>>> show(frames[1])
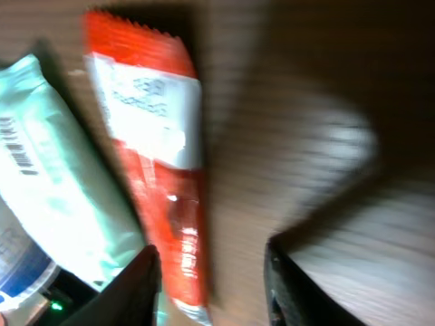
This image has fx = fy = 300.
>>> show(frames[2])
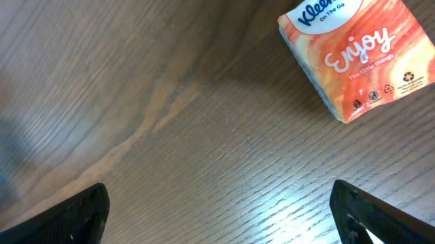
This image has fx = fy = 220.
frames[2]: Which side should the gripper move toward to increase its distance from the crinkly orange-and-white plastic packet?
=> Left.
